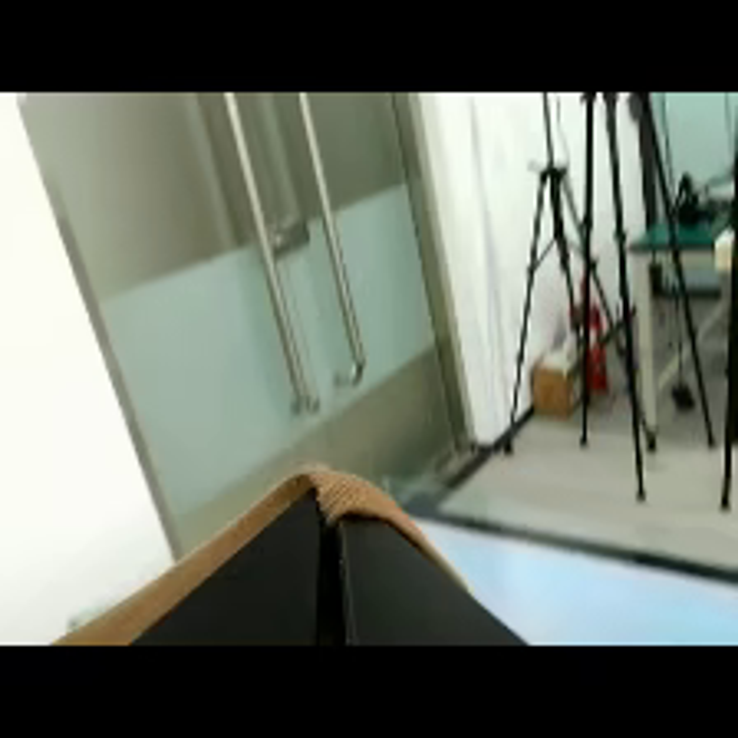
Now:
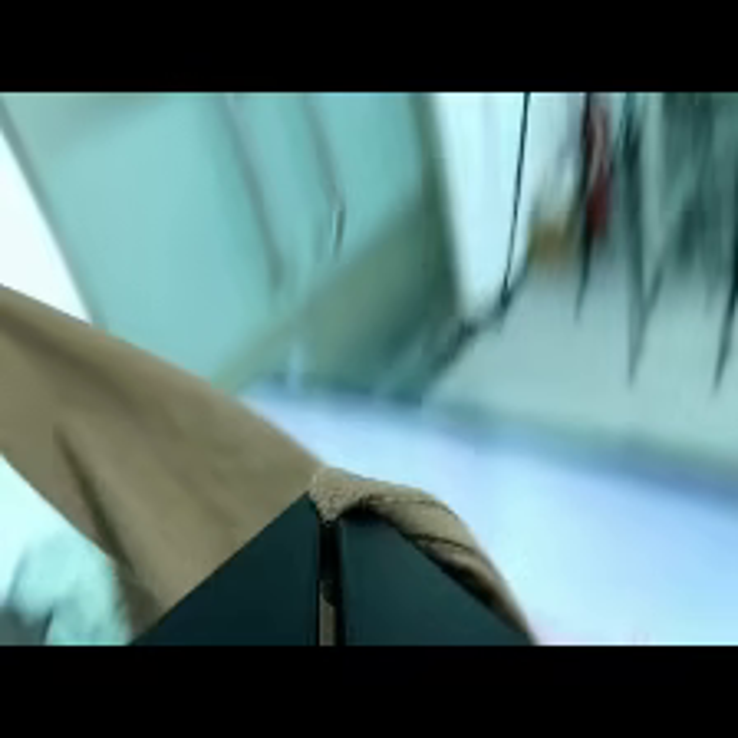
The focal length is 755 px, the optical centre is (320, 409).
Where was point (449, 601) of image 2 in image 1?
on the gripper
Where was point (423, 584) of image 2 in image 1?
on the gripper
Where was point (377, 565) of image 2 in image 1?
on the gripper
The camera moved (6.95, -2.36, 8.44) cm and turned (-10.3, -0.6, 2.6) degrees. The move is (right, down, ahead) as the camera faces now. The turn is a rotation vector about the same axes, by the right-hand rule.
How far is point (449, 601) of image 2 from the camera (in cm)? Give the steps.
Same point in image 1: it moves with the camera, so can't triangulate
Depth ≈ 13.4 cm
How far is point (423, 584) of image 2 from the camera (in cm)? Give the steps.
Same point in image 1: it moves with the camera, so can't triangulate
Depth ≈ 14.1 cm
